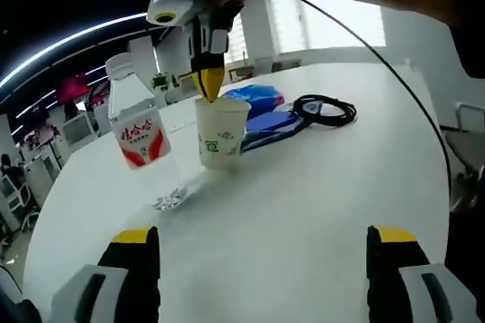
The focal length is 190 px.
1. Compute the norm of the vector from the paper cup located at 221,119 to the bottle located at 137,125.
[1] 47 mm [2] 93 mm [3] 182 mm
2
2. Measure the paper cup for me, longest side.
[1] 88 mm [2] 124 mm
1
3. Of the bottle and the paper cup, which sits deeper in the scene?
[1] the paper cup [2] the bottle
1
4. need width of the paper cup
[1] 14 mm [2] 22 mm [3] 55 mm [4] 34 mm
3
